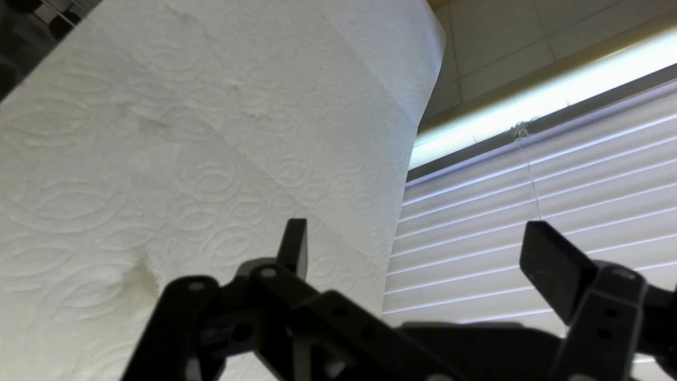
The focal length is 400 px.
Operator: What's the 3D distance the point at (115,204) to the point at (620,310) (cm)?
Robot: approx 20 centimeters
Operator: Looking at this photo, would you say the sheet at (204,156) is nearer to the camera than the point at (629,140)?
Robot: Yes.
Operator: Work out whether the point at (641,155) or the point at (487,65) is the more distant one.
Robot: The point at (487,65) is more distant.
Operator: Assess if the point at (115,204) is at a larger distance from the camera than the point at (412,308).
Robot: No.
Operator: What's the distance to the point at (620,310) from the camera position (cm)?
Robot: I'd say 9 centimeters.
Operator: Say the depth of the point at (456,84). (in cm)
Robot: Around 52 centimeters.
